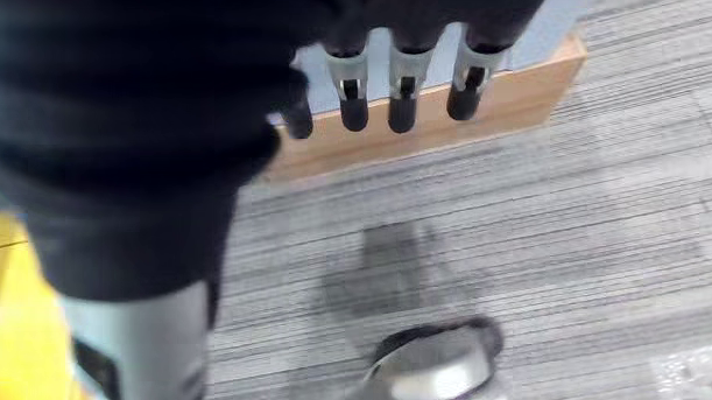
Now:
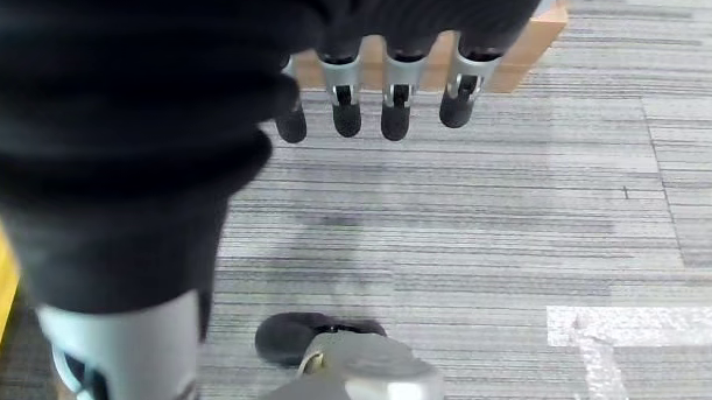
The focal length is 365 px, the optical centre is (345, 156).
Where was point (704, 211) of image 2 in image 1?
out of view
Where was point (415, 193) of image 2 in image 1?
[470, 258]
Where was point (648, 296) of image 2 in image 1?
out of view
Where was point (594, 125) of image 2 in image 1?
[647, 136]
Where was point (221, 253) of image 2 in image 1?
[290, 365]
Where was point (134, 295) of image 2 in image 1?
on the gripper
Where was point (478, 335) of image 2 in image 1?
out of view
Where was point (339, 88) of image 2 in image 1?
on the gripper
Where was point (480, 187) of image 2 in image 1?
[538, 236]
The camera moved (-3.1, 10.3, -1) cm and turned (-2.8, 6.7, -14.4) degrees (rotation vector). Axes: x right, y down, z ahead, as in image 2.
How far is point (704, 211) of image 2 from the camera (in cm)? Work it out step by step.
Same point in image 1: out of view, so can't triangulate
Depth by eye ≈ 58.0 cm
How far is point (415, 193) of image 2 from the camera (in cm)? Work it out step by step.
Same point in image 1: (470, 258)
Lens distortion: small
Without the rotation = (470, 258) rotated by (2.8, -6.7, 14.4) degrees = (397, 258)
Parallax in y = 258 - 193 = 65 px
Pixels from centre = 258 - 156 = 102 px
Depth = (focal length × move down - pixels from centre × move ahead) / parallax = (365 × 10.3 - 102 × (-1)) / 65 = (3759.5 - (-102)) / 65 = 3861.5 / 65 = 59.4 cm
